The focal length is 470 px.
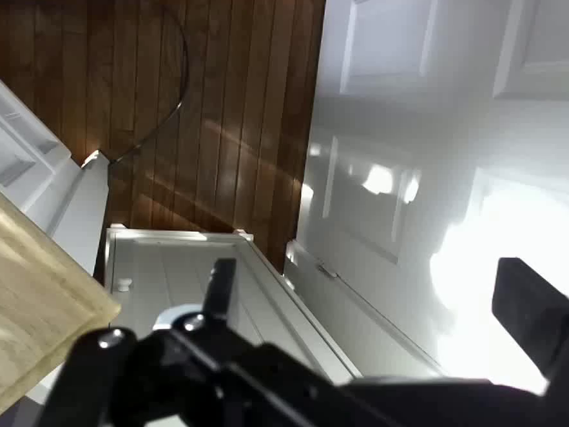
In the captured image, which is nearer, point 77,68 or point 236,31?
point 77,68

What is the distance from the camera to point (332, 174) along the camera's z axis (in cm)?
128.4

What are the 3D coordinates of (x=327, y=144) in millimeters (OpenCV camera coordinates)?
(119, -193, 1321)

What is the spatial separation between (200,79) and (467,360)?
97.2 cm

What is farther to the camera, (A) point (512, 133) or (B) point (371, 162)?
(B) point (371, 162)

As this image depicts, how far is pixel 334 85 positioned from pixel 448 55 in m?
0.486

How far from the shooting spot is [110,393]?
0.294 feet

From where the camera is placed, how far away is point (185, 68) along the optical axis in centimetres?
128.8

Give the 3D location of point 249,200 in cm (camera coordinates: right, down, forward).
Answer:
(-11.0, -4.1, 145.5)

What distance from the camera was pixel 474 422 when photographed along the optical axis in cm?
8.5

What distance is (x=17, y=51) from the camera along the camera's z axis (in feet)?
3.807

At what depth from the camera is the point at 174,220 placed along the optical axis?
1.395 metres

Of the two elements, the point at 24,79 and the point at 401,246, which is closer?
the point at 401,246

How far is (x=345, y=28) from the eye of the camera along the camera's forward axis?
4.109ft

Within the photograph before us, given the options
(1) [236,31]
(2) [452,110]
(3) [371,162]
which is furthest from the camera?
(1) [236,31]

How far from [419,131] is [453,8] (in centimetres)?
21.9

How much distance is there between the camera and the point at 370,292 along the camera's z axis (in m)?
1.055

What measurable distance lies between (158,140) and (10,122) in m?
0.677

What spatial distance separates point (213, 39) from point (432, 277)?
86.3cm

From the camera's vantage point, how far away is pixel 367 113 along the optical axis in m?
1.115

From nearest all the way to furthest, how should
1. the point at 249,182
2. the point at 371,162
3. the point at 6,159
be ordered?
the point at 6,159, the point at 371,162, the point at 249,182

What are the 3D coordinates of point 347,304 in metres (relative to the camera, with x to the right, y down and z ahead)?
(0.150, 0.218, 1.129)

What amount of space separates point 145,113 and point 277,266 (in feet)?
2.052
